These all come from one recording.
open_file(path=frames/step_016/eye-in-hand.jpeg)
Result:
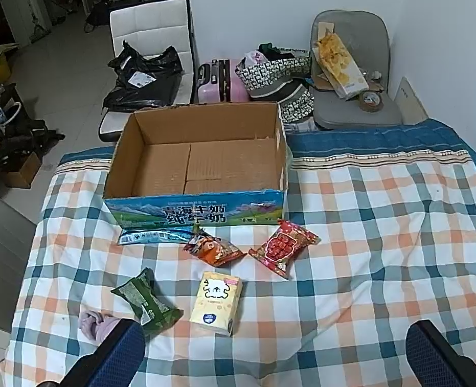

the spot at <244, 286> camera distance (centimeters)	52.6
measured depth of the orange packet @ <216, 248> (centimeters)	54.3
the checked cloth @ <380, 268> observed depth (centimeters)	52.5
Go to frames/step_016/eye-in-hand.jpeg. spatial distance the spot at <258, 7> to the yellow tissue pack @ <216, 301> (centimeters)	130.1
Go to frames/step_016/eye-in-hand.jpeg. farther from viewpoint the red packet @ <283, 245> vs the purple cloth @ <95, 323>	red packet
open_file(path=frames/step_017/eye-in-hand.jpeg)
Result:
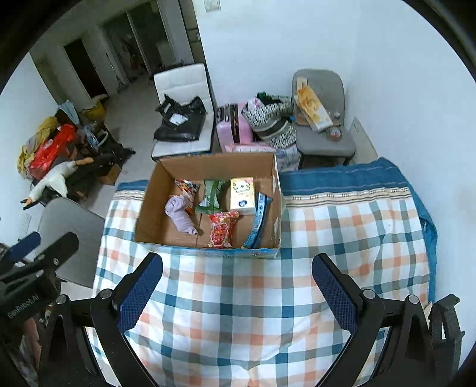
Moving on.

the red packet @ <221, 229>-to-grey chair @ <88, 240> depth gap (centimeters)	24.3
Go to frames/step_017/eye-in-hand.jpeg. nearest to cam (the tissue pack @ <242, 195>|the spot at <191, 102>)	tissue pack @ <242, 195>
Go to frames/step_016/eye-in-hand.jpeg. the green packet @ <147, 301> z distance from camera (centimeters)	46.9
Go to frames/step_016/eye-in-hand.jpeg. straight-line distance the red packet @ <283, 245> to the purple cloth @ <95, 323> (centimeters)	35.7
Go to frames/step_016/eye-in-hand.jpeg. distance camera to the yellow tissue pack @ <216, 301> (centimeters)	47.5
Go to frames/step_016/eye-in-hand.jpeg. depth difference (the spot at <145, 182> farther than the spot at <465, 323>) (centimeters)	23.1
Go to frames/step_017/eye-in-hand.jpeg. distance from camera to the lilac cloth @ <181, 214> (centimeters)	45.5
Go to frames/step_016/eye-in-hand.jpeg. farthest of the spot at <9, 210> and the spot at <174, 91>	spot at <174, 91>
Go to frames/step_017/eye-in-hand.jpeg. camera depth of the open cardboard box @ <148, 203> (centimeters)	44.6
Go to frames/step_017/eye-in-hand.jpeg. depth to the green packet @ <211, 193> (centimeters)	47.8
